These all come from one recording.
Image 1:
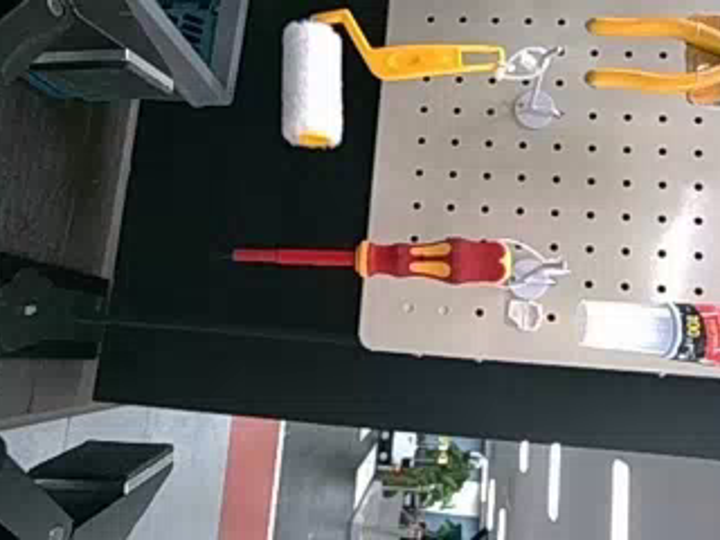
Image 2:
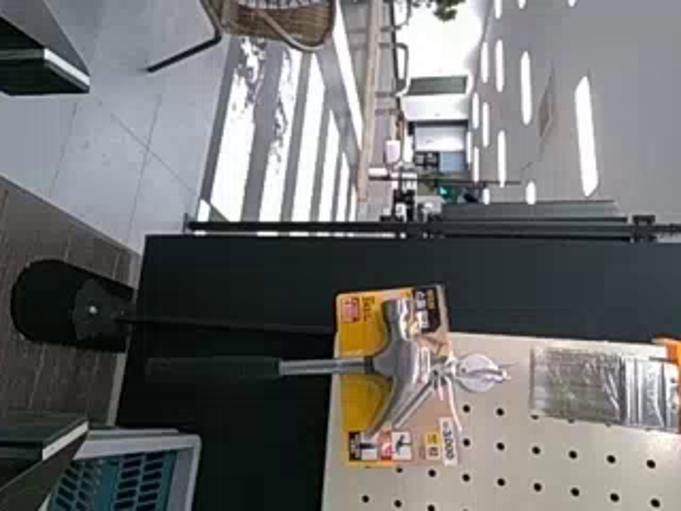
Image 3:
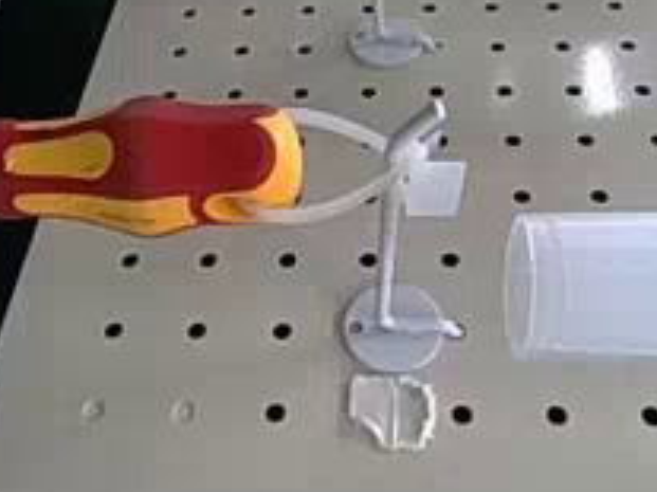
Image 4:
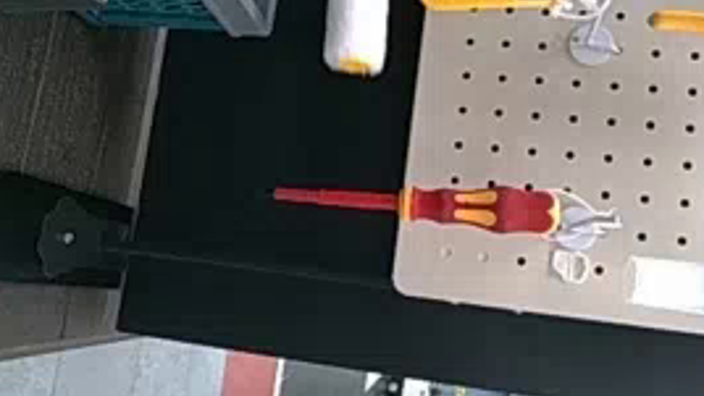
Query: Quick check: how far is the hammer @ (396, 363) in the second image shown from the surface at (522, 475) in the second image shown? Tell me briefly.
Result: Best guess: 6.8 inches.
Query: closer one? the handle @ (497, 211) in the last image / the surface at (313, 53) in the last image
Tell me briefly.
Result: Closer: the handle @ (497, 211) in the last image
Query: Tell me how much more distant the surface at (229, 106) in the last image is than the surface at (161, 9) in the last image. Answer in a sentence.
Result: It's 4.3 inches deeper.
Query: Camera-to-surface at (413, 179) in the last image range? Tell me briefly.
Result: Somewhere near 18.3 inches.
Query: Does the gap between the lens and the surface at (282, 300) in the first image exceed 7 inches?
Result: Yes
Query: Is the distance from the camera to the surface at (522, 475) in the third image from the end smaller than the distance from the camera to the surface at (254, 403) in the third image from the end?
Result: Yes
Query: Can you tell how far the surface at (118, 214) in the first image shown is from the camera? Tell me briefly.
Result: Looks like 20.4 inches.
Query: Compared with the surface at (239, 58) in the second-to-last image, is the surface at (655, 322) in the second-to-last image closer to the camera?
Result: Yes
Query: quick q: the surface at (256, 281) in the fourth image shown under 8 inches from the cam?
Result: No
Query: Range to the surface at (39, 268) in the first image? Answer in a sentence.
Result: The depth is 16.9 inches.
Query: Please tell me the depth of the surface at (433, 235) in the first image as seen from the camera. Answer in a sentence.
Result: It's 16.2 inches away.
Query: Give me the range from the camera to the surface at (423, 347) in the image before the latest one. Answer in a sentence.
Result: It's 8.8 inches away.
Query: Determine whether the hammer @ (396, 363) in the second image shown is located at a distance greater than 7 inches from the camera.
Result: Yes
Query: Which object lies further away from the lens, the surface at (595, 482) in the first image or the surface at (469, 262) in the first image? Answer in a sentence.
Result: The surface at (595, 482) in the first image is deeper.
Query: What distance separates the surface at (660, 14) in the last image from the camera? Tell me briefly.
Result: Close to 13.9 inches.
